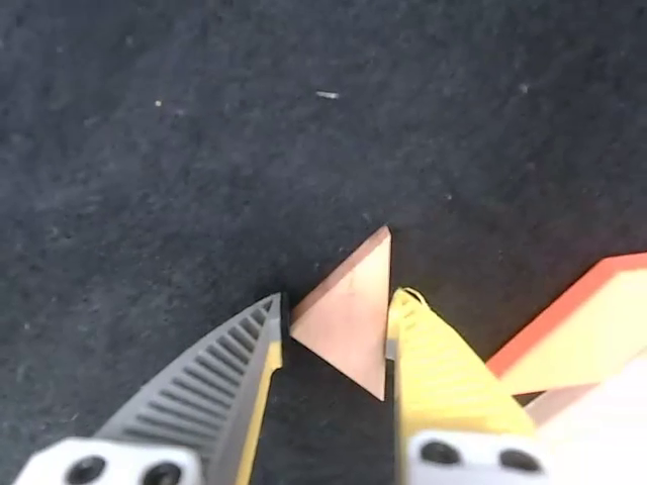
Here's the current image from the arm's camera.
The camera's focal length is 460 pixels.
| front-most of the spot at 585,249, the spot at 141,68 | the spot at 141,68 |
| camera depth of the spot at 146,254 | 4.3 inches |
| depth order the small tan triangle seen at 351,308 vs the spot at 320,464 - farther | the spot at 320,464 |
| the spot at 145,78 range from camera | 3.7 inches |
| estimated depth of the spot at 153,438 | 3.1 inches |
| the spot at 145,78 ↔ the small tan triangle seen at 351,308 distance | 2.7 inches |
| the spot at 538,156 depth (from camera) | 4.1 inches |
